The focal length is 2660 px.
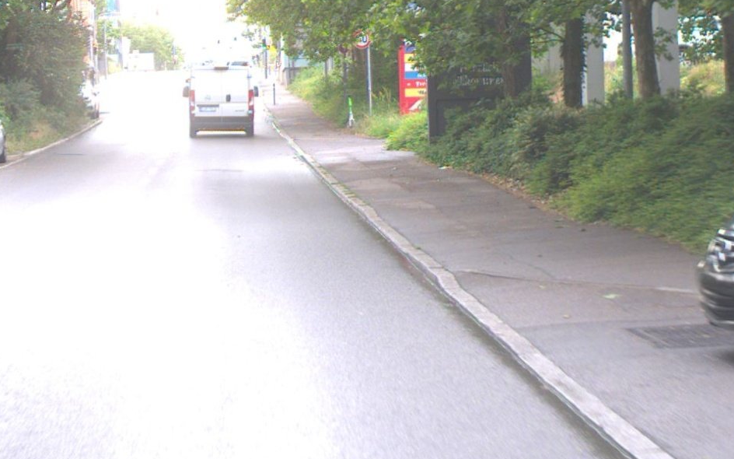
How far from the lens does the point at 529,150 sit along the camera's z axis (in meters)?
41.9

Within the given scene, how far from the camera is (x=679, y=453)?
11.8 metres

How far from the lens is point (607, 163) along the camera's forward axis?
106 ft

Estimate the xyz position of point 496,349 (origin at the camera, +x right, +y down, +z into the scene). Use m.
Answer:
(0.81, 0.74, 16.75)

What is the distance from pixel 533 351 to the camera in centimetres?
1647

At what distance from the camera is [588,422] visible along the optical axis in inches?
505

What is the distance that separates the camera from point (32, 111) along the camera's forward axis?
70372 mm

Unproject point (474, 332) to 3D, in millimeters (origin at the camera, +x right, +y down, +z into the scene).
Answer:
(720, 683, 17871)

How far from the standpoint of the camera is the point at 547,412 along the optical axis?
43.9ft

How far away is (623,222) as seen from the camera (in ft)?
92.5

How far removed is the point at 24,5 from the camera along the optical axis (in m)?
74.0
